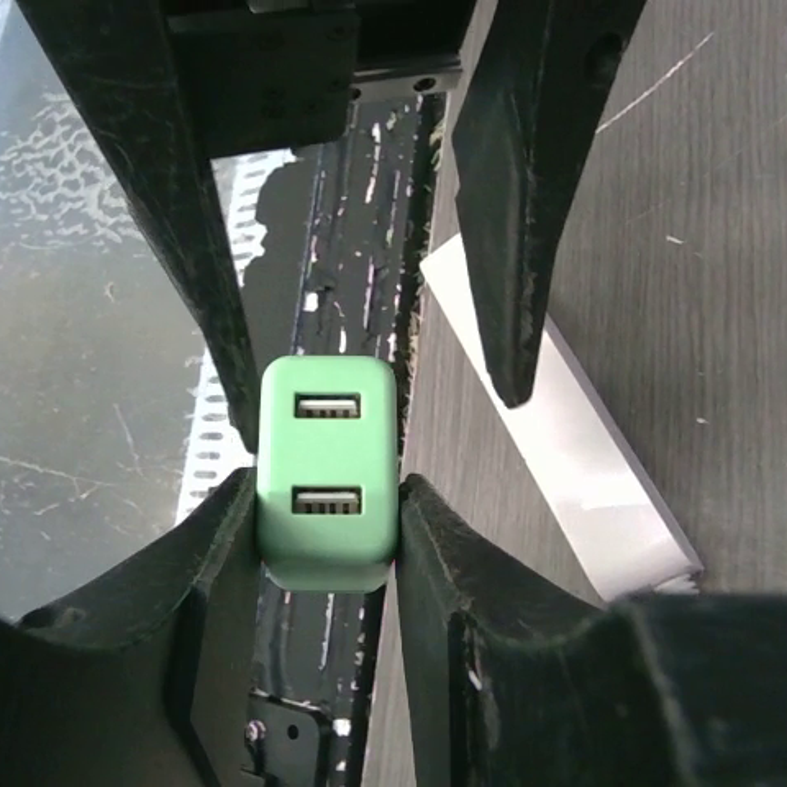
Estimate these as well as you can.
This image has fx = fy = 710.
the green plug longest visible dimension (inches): 1.7
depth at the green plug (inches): 5.0
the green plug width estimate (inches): 1.0
